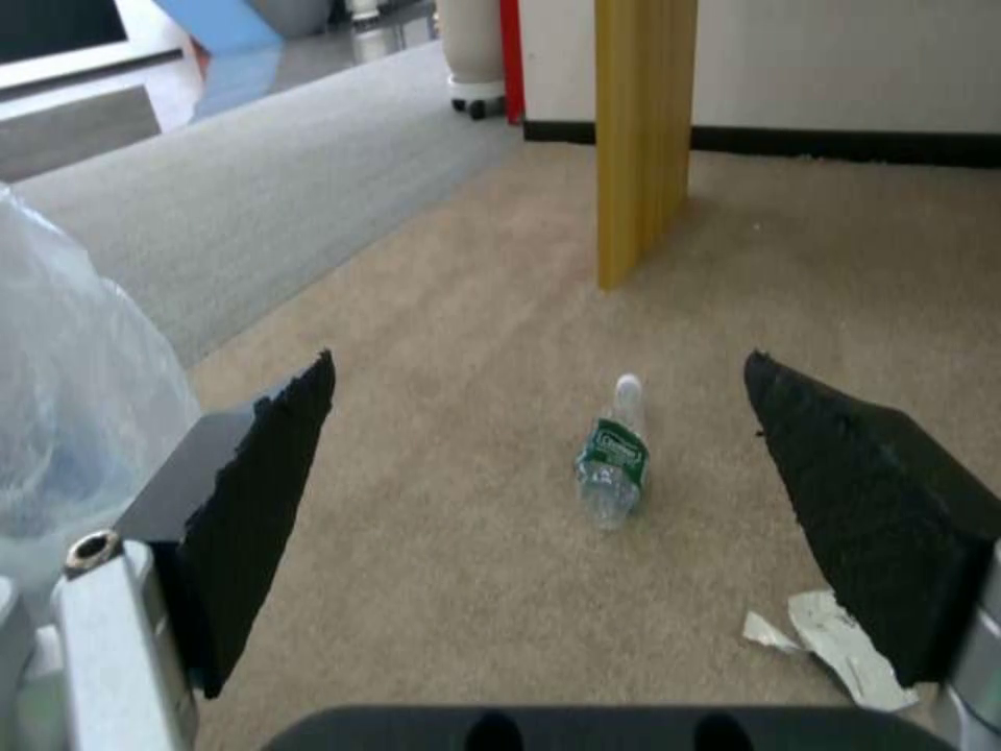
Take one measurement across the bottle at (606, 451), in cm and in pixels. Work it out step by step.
Real size ≈ 7.1 cm
Edges: (581, 451), (648, 451)
Size in the image = 648 - 581 = 67 px
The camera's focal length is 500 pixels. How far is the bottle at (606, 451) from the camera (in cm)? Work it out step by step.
Distance = focal length * real size / size in the image = 500 * 7.1 / 67 = 53.0 cm
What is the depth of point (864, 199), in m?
0.94
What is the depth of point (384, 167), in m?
1.62
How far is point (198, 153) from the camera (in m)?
2.16
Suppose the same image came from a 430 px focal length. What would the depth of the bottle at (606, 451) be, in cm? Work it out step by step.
Distance = focal length * real size / size in the image = 430 * 7.1 / 67 = 45.6 cm
